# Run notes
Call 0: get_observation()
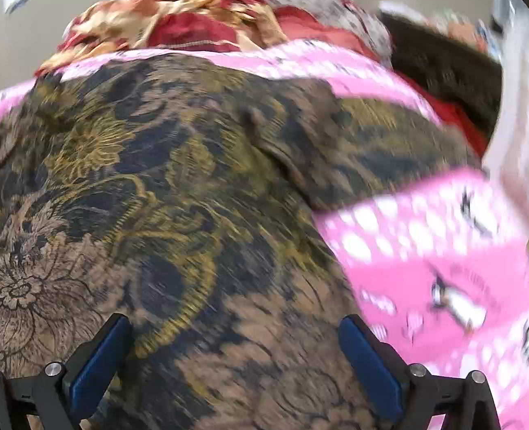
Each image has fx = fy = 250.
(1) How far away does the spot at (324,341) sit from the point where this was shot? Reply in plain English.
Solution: Its depth is about 101 mm.
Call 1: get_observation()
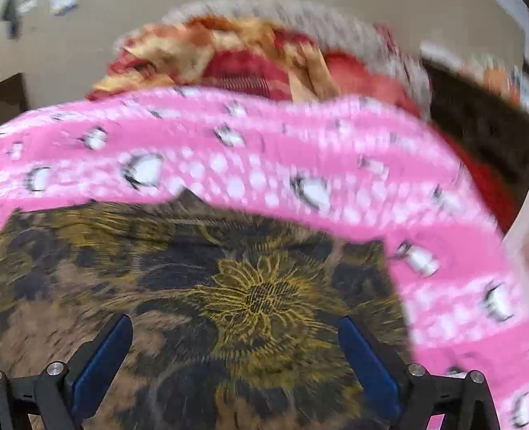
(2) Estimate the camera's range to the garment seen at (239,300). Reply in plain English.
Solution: Somewhere near 174 mm.
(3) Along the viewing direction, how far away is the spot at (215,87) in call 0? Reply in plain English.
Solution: It's about 231 mm away.
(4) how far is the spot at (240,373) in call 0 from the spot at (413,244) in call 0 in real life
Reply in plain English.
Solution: They're about 145 mm apart.
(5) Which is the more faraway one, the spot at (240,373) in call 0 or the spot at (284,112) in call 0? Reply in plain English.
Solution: The spot at (284,112) in call 0 is further away.
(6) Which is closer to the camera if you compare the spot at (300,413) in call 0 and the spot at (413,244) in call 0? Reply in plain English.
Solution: That's the spot at (300,413) in call 0.
